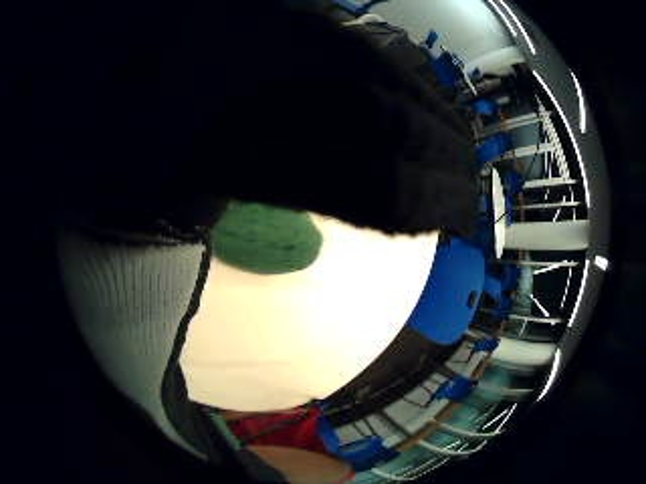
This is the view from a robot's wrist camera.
Input: What's the spatial distance between the spot at pixel <287, 305> and the spot at pixel <196, 261> in inches? A rough figure will do. Reply in plain English.
Output: The distance is about 6 in.
Input: Is the spot at pixel <326, 335> more in the foreground than the spot at pixel <196, 261>?
Output: No
Input: what depth is the spot at pixel <352, 329> at
Report lengths in inches. A rough figure will do. Reply in plain English.
Output: It's 11 in away.
Input: Let me know the depth of the spot at pixel <287, 305>. Report lengths in inches. A rough figure will do. Reply in plain English.
Output: Roughly 8 in.
Input: I want the one farther from the camera, the spot at pixel <360, 327> or the spot at pixel <313, 285>. Reply in plain English.
Output: The spot at pixel <360, 327> is farther.
Input: What is the depth value of the spot at pixel <326, 287> in inches? A rough figure will do. Reply in plain English.
Output: 9 in, roughly.
Input: I need the actual distance from the spot at pixel <326, 287> to the spot at pixel <326, 335>, not the on-screen one. Report lengths in inches. A rough figure will do. Reply in plain English.
Output: About 4 in, straight-line.
